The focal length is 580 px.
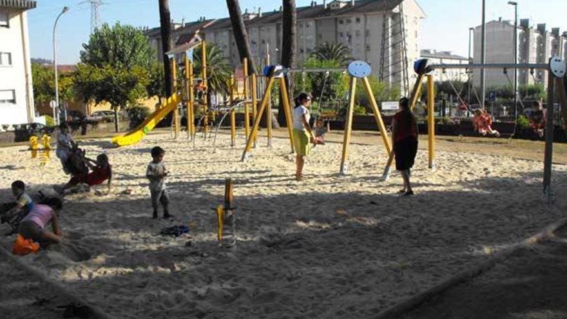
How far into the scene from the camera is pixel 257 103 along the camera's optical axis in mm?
19031

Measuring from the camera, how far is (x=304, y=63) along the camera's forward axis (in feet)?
211

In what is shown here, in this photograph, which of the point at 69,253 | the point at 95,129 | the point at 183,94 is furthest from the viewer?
the point at 95,129

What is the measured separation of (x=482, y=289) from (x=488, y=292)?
0.28 ft

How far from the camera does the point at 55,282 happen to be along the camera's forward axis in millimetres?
5504

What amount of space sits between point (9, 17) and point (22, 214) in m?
40.8

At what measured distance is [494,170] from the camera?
12297mm

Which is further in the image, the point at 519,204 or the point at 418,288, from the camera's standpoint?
the point at 519,204

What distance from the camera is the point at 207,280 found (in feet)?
18.2

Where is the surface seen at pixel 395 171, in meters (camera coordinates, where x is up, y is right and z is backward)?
(-0.26, 2.41, -12.34)

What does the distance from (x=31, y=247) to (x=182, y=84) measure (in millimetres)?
14530

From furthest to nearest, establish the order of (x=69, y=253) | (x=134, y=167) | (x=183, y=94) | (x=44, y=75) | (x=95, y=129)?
(x=44, y=75) → (x=95, y=129) → (x=183, y=94) → (x=134, y=167) → (x=69, y=253)

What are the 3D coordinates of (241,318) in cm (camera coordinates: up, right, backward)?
(-129, -34, -466)

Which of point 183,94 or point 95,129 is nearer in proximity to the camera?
point 183,94

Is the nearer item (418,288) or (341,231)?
(418,288)

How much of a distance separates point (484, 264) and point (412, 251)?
2.94 ft

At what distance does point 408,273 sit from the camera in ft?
18.6

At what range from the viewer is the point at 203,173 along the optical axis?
12555mm

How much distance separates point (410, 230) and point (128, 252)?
3496 mm

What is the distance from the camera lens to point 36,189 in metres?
10.9

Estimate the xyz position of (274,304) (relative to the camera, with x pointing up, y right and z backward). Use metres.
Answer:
(-1.25, -0.08, -4.94)

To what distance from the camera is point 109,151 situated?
18.0 metres

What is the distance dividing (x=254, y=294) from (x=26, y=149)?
1734 centimetres
